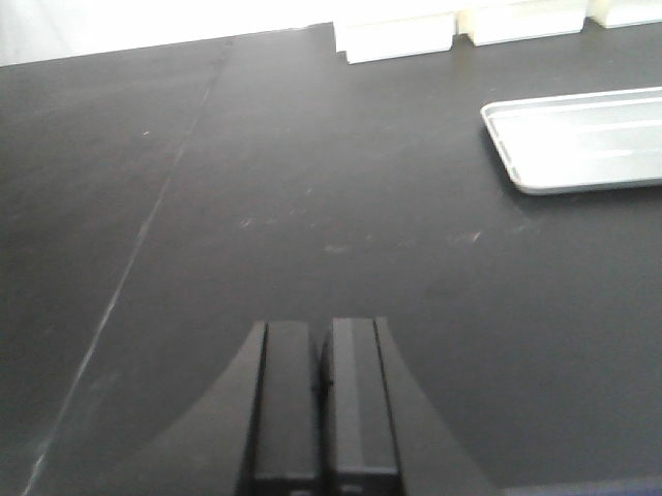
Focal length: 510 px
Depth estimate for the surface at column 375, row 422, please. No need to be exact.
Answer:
I'd say 0.08 metres.
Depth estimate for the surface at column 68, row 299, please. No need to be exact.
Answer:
I'd say 0.34 metres.
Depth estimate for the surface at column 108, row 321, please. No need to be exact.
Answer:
I'd say 0.32 metres.
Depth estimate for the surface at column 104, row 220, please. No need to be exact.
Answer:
I'd say 0.42 metres.
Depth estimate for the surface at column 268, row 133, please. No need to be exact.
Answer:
I'd say 0.51 metres.
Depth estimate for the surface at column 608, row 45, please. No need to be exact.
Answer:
I'd say 0.56 metres.
